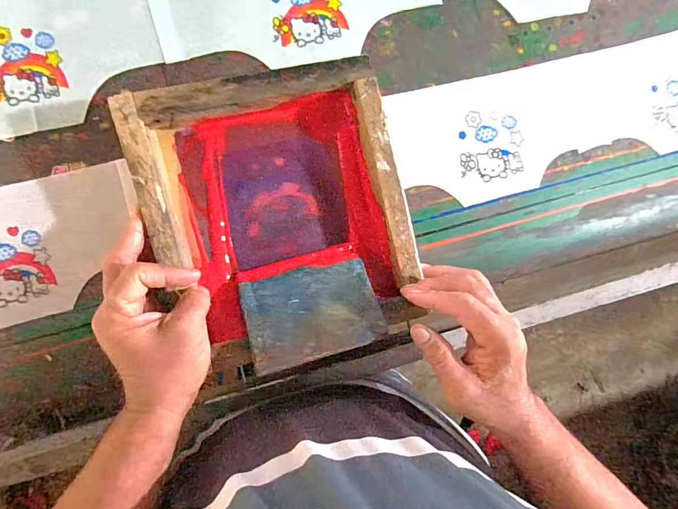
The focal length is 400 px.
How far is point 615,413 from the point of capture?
1.466 meters

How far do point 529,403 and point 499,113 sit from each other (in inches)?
12.15

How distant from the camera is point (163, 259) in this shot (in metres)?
0.350

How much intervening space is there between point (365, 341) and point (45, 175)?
0.362 m

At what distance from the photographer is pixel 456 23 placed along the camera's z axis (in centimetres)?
45.8

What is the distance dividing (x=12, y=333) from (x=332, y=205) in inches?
13.58

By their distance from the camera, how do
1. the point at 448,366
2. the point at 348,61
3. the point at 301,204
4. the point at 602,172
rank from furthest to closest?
the point at 602,172, the point at 301,204, the point at 348,61, the point at 448,366

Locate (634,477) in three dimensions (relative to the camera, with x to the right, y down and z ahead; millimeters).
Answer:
(1077, 815, 1426)

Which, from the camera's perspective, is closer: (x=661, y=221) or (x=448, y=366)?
(x=448, y=366)

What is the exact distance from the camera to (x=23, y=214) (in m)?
0.393

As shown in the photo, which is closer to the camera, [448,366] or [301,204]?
[448,366]

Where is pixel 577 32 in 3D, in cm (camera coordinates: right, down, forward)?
(27.5, -25.5, 47.2)

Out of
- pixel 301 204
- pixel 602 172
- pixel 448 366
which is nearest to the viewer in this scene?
pixel 448 366

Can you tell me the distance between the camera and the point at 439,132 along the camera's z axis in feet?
1.473

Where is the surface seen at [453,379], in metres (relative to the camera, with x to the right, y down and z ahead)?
(0.094, 0.103, 0.324)

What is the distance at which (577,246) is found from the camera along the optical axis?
0.473 metres

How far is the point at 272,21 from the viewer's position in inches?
16.99

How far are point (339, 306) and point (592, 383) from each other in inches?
57.69

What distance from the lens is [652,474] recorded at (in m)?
1.410

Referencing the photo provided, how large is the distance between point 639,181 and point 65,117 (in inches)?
25.14

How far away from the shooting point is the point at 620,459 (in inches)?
55.60

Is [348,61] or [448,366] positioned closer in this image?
[448,366]

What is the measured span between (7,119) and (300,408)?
41.5cm
